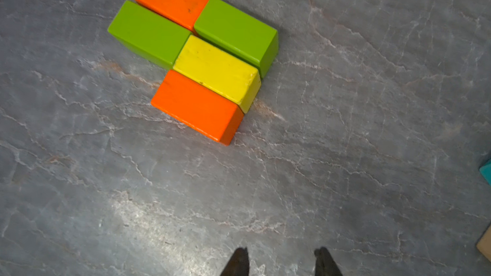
The gap between the jaw tips and the green brick @ 225,26 is about 15.9 cm.
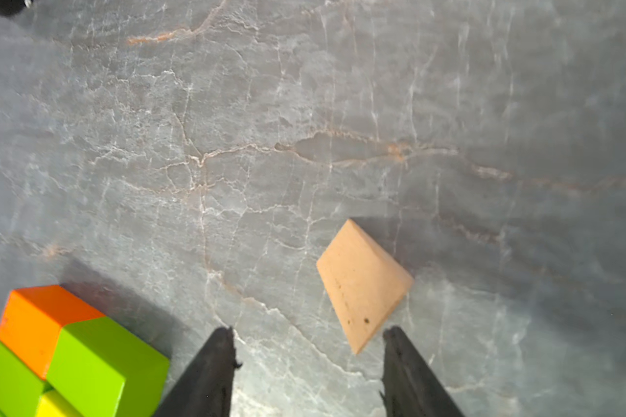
The gap between the jaw tips and the orange corner brick @ 42,310 is about 20.7 cm.
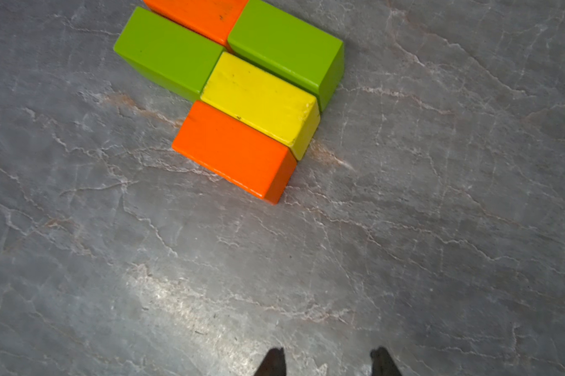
The gap between the jaw tips and the green rectangular wooden brick @ 170,53 is about 17.4 cm.
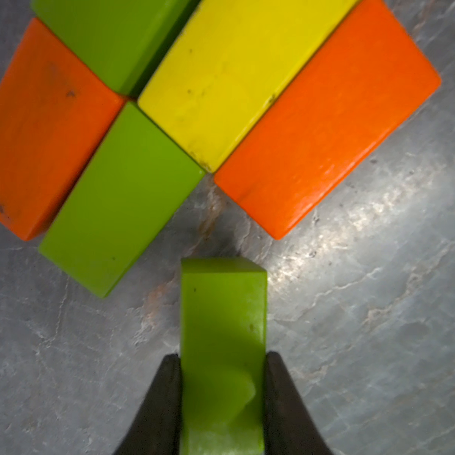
The gap between the jaw tips and the orange brick @ 52,111 is about 9.6 cm.
